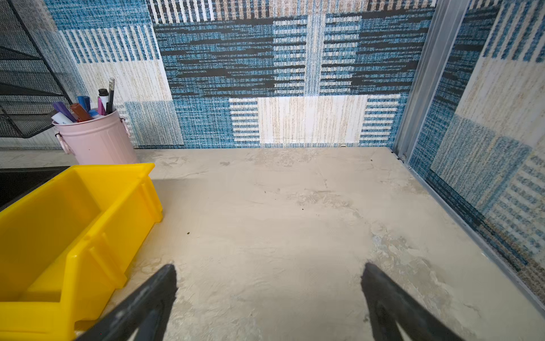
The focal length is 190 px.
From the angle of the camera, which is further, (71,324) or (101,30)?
(101,30)

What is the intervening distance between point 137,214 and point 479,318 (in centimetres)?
38.1

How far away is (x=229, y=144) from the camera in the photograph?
1.710ft

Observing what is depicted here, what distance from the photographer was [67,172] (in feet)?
0.874

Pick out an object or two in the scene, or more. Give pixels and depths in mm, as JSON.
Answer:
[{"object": "yellow bin", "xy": [58, 236], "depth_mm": 247}, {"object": "pink cup", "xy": [97, 141], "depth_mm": 342}]

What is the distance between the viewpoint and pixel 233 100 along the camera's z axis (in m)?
0.466

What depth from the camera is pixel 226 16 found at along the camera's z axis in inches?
15.19

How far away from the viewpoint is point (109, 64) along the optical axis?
446 mm

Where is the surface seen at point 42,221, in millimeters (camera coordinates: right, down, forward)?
(-273, 60, 230)

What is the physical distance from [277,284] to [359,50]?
17.07 inches

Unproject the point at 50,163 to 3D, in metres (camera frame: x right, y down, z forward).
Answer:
(-0.521, -0.011, 0.456)

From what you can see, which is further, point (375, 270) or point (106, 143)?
point (106, 143)

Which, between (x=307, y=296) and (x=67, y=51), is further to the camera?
(x=67, y=51)

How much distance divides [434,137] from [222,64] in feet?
1.560

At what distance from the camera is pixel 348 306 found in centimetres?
19.3

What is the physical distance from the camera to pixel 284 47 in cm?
40.5

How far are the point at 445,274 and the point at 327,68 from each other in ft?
1.253

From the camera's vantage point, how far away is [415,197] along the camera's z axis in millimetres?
312
